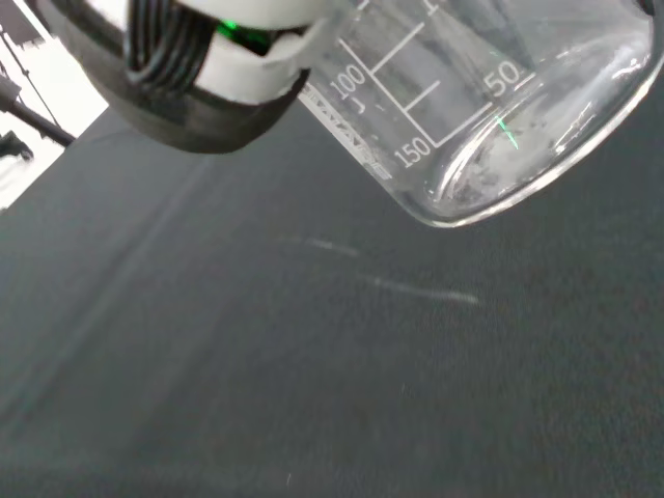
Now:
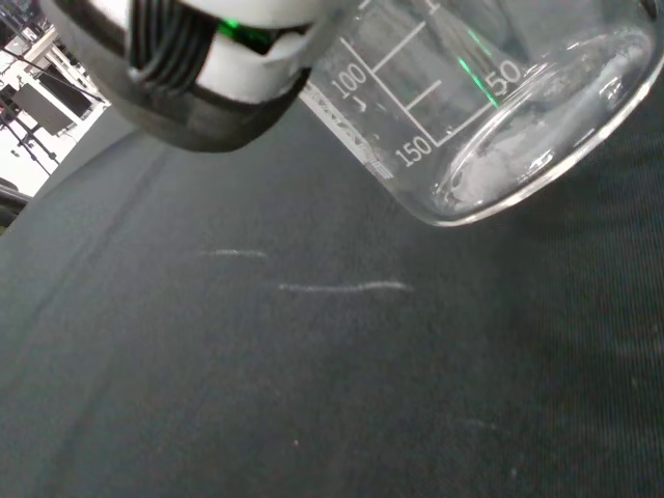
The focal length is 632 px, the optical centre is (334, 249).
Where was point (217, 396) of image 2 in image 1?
[331, 348]
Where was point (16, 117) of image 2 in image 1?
out of view
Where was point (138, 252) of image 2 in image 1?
[228, 223]
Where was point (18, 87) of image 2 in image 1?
out of view
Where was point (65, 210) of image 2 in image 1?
[129, 163]
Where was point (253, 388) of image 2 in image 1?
[362, 347]
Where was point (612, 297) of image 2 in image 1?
[620, 334]
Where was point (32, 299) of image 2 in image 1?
[113, 240]
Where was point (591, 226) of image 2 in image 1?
[611, 289]
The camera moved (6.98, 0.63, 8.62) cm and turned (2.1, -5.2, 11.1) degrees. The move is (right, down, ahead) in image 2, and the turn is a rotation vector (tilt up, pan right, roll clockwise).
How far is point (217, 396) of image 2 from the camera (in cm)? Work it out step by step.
In image 1: (331, 348)
Lens distortion: small
Corrected for the turn = (331, 348) rotated by (-2.1, 5.2, -11.1) degrees = (410, 365)
Shift in x = 410 − 217 = 193 px
Pixels from centre = 410 − 334 = 76 px
Depth = (focal length × move right − pixels from centre × move ahead) / shift = (632 × 6.98 − 76 × 8.62) / 193 = (4411.36 − 655.12) / 193 = 3756.24 / 193 = 19.5 cm
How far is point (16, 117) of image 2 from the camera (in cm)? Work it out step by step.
In image 1: out of view, so can't triangulate
Depth ≈ 499.4 cm
